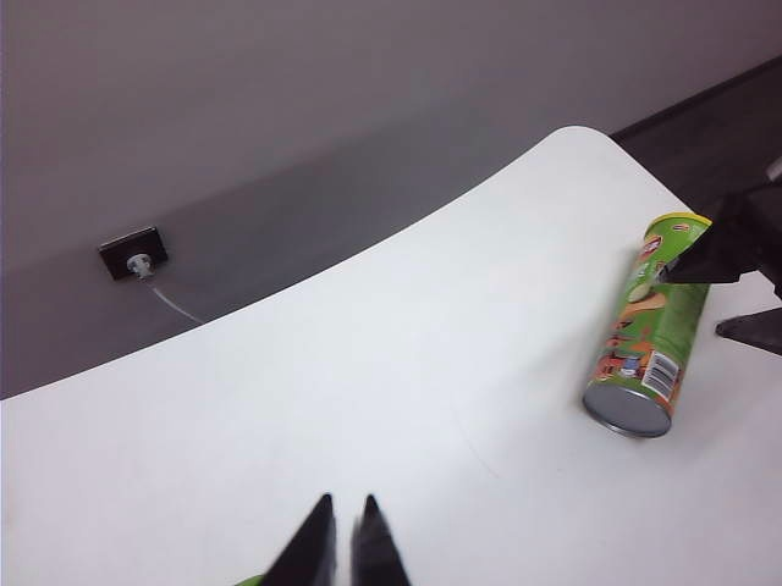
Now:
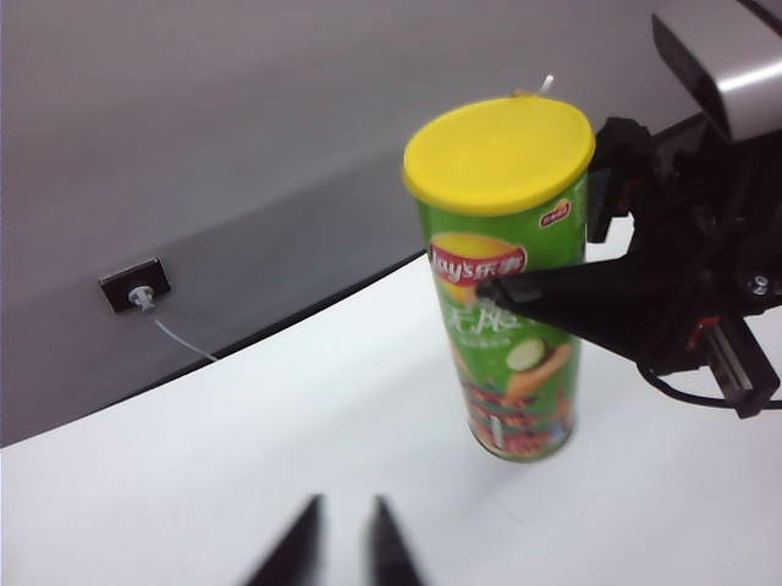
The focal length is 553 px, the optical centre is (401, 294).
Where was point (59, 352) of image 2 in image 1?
[59, 318]
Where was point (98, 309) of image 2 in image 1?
[97, 276]
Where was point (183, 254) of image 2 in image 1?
[181, 223]
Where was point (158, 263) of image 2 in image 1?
[155, 231]
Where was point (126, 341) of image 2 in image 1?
[125, 308]
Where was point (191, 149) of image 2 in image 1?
[187, 117]
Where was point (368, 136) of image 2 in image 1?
[365, 108]
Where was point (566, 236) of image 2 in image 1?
moved
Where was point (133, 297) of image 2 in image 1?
[131, 264]
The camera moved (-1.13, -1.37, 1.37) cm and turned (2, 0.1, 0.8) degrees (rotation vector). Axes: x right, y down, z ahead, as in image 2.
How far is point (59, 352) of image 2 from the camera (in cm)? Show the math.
Match in image 1: (59, 318)
Lens distortion: small
Without the rotation = (59, 318) rotated by (-2, -0.1, -0.8) degrees = (57, 342)
Shift in y = 342 − 352 = -10 px
Pixels from centre = 342 − 294 = 48 px
Depth = (focal length × move down − pixels from centre × move ahead) ÷ shift = (553 × (-1.37) − 48 × 1.37) ÷ (-10) = (-757.61 − 65.76) ÷ (-10) = -823.37 ÷ (-10) = 82.3 cm
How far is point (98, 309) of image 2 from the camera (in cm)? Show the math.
Match in image 1: (97, 276)
Lens distortion: small
Without the rotation = (97, 276) rotated by (-2, -0.1, -0.8) degrees = (96, 300)
Shift in y = 300 − 309 = -9 px, too small to triangulate
Estimated depth ≈ 82.4 cm
